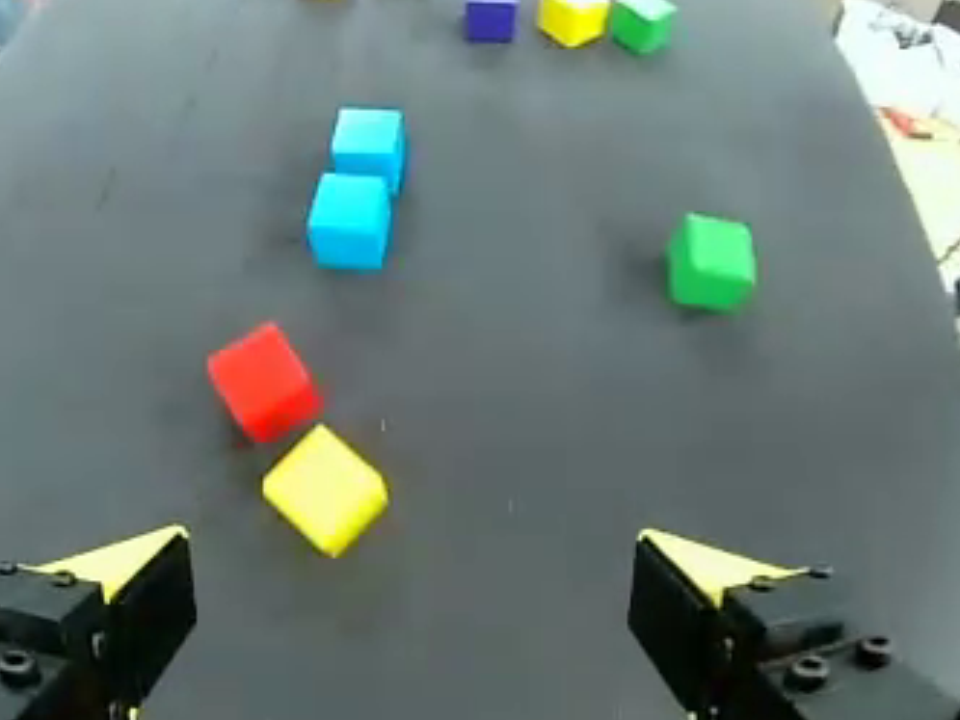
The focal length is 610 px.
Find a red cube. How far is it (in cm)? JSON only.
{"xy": [270, 391], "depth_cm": 22.2}
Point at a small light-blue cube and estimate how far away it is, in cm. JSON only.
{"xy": [345, 229], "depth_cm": 25.5}
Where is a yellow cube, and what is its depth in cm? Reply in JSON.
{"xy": [319, 484], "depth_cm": 20.4}
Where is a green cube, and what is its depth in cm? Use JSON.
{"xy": [712, 253], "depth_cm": 24.4}
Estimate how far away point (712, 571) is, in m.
0.08
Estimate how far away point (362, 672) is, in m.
0.20
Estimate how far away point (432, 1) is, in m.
0.38
